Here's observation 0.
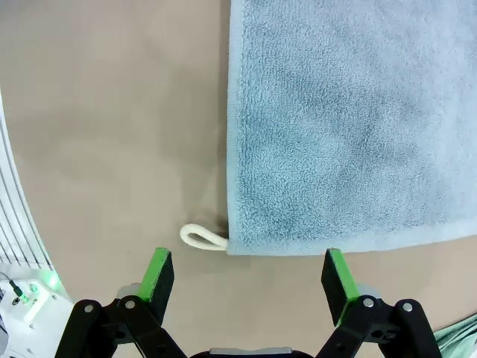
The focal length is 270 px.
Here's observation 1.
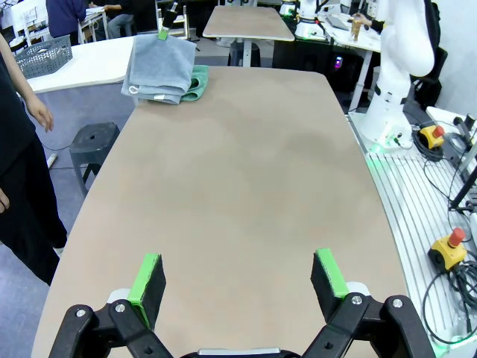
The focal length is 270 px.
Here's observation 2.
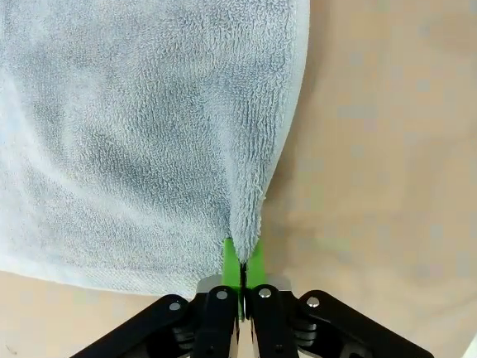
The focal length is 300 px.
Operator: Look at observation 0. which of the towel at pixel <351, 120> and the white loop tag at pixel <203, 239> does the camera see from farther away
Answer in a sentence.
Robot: Between the towel at pixel <351, 120> and the white loop tag at pixel <203, 239>, the object deeper in the scene is the white loop tag.
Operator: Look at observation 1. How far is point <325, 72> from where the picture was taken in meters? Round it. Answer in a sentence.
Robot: As far as I can tell, point <325, 72> is 1.88 m from the camera.
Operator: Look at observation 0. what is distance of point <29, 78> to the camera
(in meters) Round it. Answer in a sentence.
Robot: The distance between the lens and point <29, 78> is 0.12 m.
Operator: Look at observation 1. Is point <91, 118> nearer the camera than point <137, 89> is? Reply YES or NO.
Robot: NO
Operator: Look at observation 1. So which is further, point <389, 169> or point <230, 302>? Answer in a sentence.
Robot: Between point <389, 169> and point <230, 302>, the more distant from the lens is point <389, 169>.
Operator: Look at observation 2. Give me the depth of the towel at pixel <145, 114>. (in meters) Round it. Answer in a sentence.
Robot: The towel at pixel <145, 114> lies at roughly 0.13 m from the camera.
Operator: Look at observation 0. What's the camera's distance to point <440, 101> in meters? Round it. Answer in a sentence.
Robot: The camera's distance to point <440, 101> comes out to 0.14 m.
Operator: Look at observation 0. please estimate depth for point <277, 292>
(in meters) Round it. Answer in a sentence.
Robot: The z-distance from the camera to point <277, 292> is 0.20 m.
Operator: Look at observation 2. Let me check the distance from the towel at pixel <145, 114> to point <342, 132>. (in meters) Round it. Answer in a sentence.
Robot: A straight line from the towel at pixel <145, 114> to point <342, 132> would be 0.09 m long.
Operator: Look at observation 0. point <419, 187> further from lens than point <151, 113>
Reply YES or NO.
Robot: YES
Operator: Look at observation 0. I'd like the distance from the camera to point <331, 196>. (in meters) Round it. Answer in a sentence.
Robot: The z-distance from the camera to point <331, 196> is 0.16 m.
